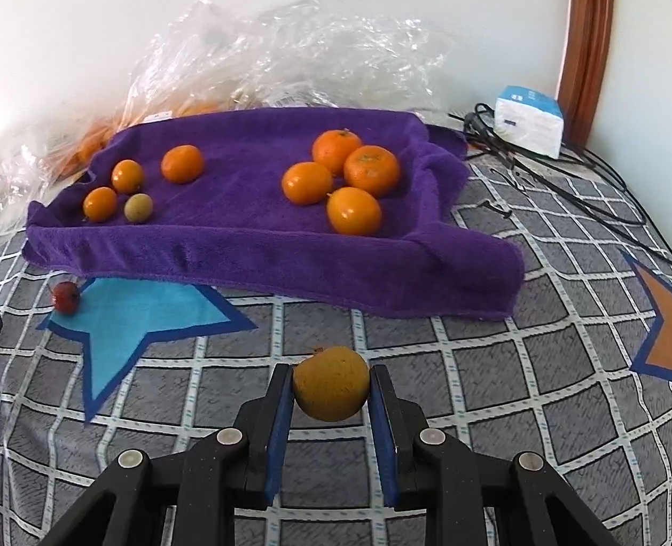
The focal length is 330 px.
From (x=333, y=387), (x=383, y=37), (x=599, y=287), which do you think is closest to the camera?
(x=333, y=387)

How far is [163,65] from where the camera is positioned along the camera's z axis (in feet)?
1.124

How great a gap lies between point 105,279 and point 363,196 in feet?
0.630

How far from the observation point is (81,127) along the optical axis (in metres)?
0.332

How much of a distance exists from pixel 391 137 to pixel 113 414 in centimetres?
31.0

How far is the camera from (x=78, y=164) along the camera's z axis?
347 mm

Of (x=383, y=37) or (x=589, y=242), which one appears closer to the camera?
(x=589, y=242)

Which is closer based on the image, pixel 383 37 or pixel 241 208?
pixel 241 208

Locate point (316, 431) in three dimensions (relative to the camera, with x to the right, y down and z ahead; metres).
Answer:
(-0.008, 0.069, 0.132)

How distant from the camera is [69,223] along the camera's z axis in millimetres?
230

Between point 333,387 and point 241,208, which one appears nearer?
point 333,387

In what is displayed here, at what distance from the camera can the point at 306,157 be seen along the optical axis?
0.293 m

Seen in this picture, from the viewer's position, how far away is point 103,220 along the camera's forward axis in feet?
0.780

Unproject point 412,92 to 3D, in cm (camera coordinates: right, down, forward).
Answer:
(9.6, -23.0, 36.5)

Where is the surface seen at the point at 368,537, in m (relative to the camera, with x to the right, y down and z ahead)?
(0.013, 0.103, 0.098)

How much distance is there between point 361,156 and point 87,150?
399 millimetres

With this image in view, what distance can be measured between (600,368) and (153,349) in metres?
0.248

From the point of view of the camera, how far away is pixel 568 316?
15.6cm

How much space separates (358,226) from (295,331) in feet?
0.244

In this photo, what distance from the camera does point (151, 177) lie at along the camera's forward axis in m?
0.289

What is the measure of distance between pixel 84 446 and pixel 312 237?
0.166 m

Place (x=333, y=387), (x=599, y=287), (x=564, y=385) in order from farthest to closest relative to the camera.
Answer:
(x=599, y=287)
(x=564, y=385)
(x=333, y=387)

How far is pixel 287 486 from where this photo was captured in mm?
114
